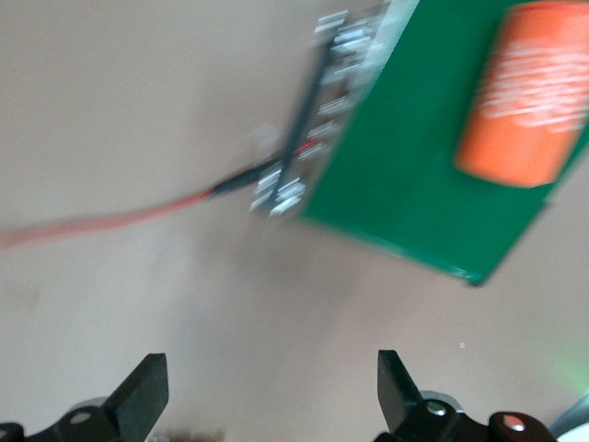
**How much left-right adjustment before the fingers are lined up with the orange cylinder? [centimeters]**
That's 13.1 cm right.

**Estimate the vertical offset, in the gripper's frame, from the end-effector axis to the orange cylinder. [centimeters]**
Jog 11.8 cm up.

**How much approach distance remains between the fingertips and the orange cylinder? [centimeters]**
Something like 3.1 cm.

